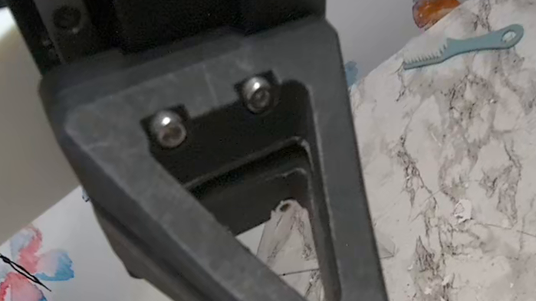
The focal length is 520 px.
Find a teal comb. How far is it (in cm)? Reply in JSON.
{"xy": [501, 38], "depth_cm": 58.5}
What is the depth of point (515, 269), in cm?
43.5
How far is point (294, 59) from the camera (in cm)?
10.7
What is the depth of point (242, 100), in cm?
10.3
